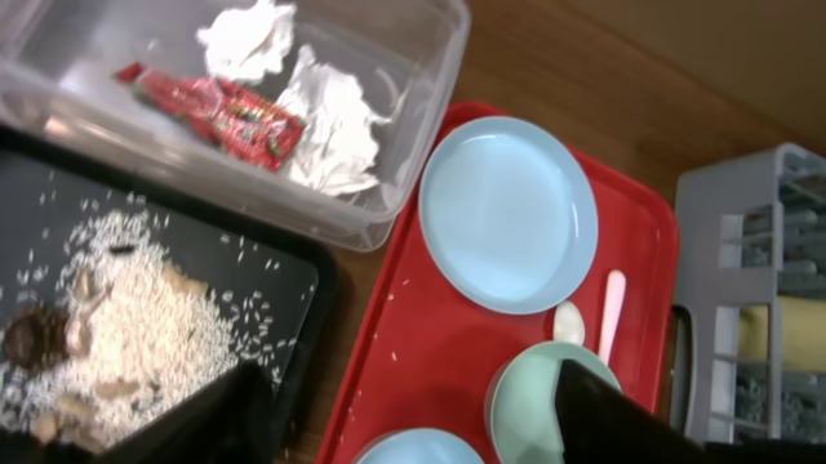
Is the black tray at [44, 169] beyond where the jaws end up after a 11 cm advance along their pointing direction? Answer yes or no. yes
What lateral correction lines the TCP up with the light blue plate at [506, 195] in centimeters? right 9.0
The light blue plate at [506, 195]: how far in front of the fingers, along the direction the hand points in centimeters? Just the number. 31.0
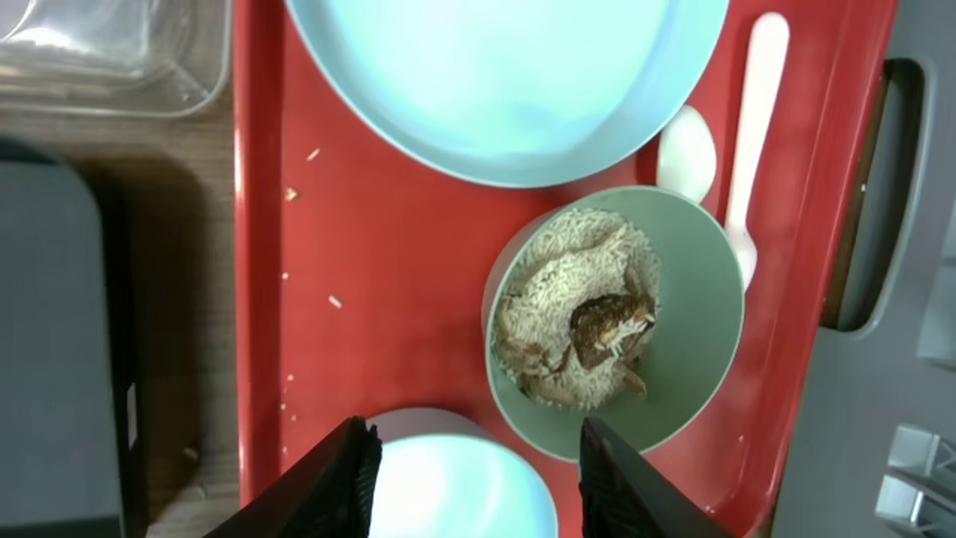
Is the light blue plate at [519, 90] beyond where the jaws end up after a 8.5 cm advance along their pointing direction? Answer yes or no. yes
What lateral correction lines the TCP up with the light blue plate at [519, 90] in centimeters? right 1.8
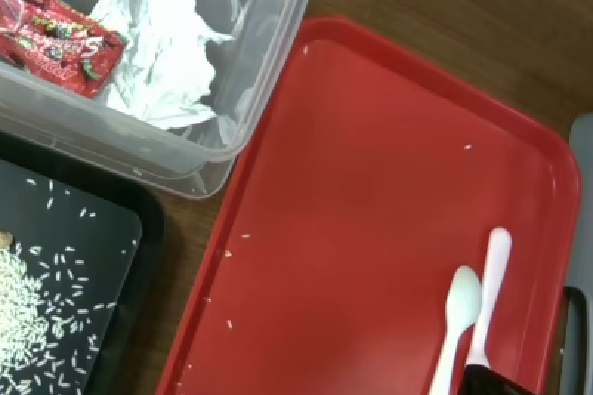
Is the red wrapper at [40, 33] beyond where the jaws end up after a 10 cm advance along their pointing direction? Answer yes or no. yes
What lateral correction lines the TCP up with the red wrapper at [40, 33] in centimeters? left 11.7
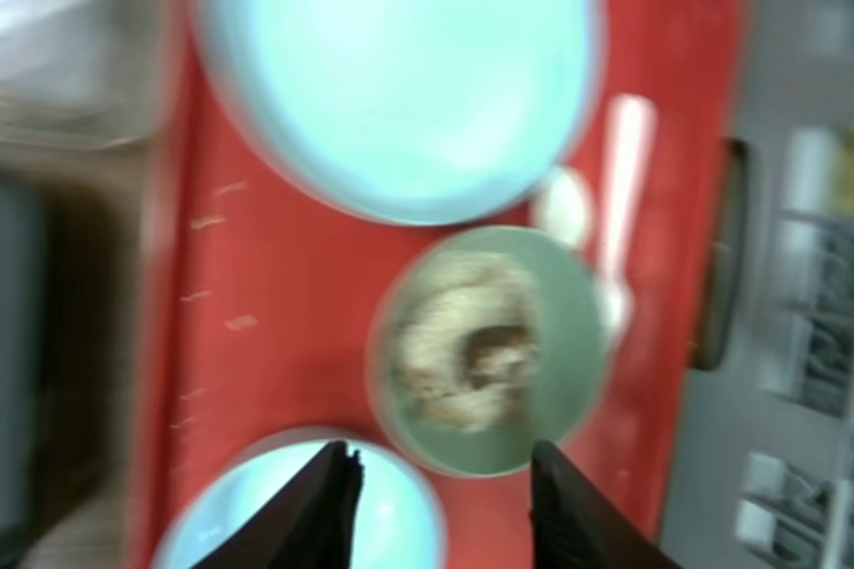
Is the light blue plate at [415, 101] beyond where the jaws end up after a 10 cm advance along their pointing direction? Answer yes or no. yes
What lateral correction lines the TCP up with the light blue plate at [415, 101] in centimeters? left 1.5
